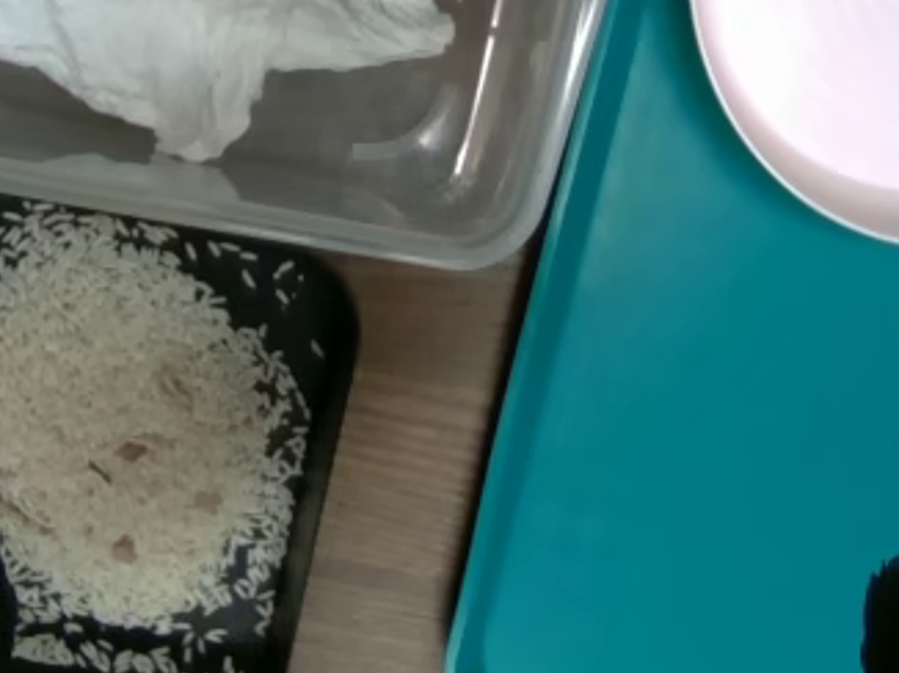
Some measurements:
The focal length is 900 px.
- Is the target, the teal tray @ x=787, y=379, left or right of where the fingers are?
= right
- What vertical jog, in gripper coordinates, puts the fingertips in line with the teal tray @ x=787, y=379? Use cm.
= down by 10.4
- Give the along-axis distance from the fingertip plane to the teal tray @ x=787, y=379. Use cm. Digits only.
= 20.4
